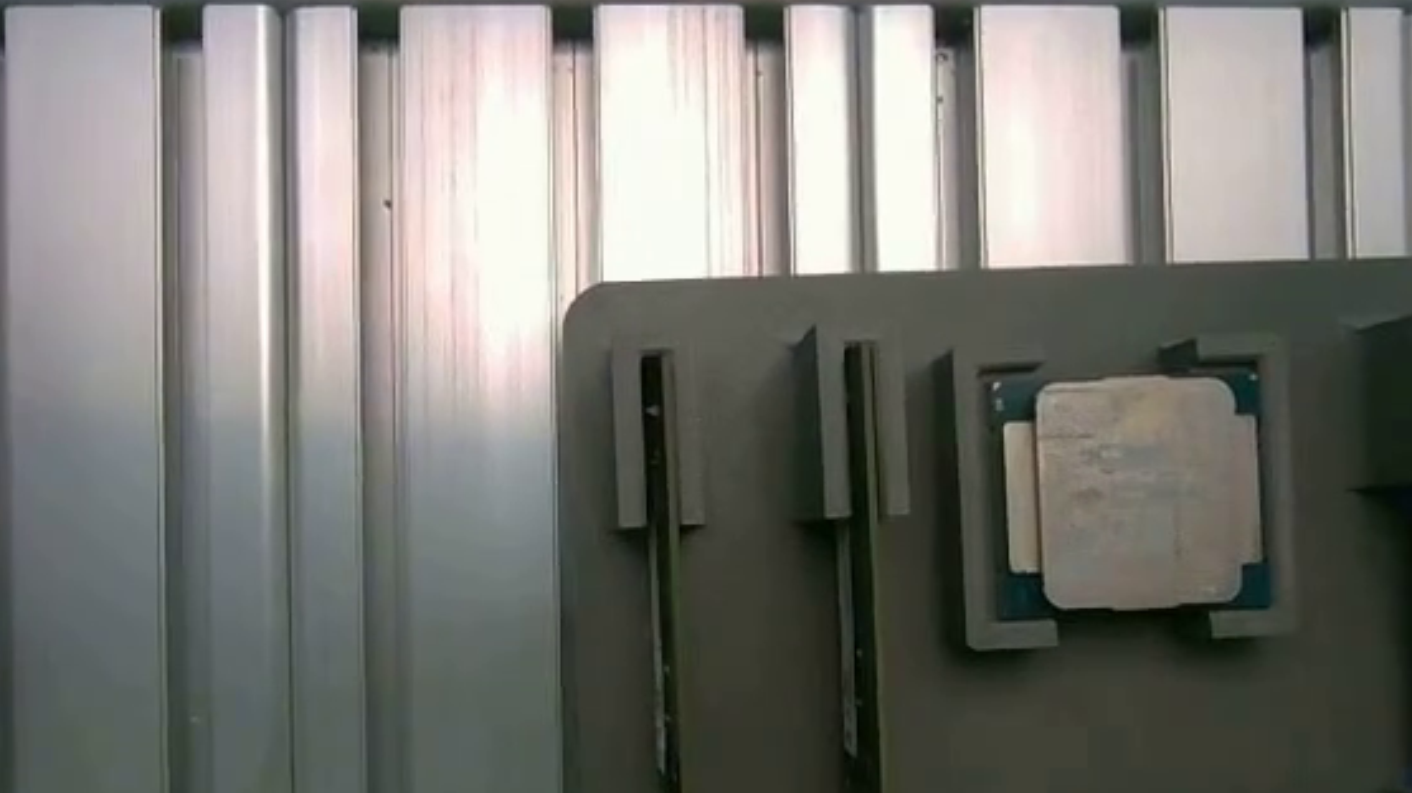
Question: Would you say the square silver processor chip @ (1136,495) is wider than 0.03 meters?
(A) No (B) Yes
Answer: (B) Yes

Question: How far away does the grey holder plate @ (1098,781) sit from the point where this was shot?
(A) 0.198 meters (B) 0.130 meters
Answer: (A) 0.198 meters

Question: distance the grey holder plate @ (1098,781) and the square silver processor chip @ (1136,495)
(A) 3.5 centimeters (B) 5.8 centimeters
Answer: (B) 5.8 centimeters

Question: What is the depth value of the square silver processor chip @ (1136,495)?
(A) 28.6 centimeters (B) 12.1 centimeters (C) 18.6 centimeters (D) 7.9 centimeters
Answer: (C) 18.6 centimeters

